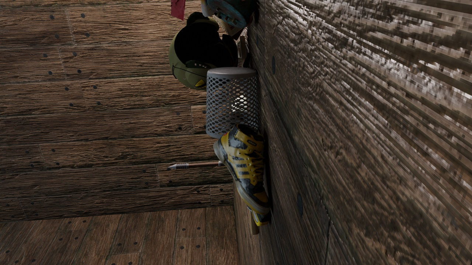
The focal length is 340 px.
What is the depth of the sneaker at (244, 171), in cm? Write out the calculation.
Edges: (224, 134), (269, 211)
Real size across the view ~ 22.8 cm
Size in pixels = sqrt((269 - 224)**2 + (211 - 134)**2) = 89 px
Depth = focal length * real size / size in pixels = 340 * 22.8 / 89 = 87.1 cm
